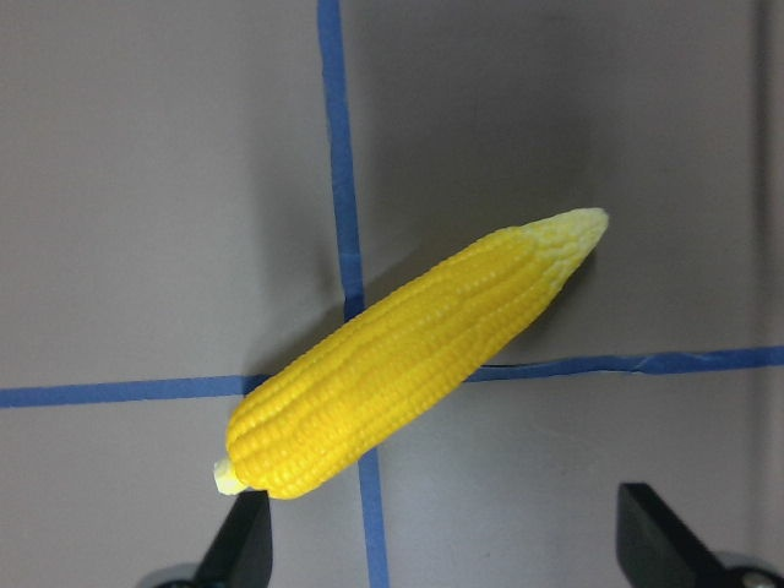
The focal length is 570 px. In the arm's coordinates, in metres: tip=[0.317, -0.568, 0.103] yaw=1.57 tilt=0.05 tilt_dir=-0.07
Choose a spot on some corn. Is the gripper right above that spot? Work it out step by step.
Corn: at (409, 349)
Going straight down, the gripper lands at: (427, 410)
Offset right in the picture ≈ -0.007 m
Offset up in the picture ≈ 0.027 m
Picture right, in the arm's axes = (cos(yaw), sin(yaw)) = (cos(1.57), sin(1.57)) = (0.001, 1.000)
Picture up, in the arm's axes = (-sin(yaw), cos(yaw)) = (-1.000, 0.001)
Move = offset right · picture right + offset up · picture up = -0.007 · (0.001, 1.000) + 0.027 · (-1.000, 0.001) = (-0.027, -0.007) m
Target = tip + move = (0.317, -0.568) + (-0.027, -0.007) = (0.290, -0.575) m
Distance to move = √((-0.027)² + (-0.007)²) = 0.028 m
Lined up (within 0.02 m)? 0.028 ≥ 0.02, so no
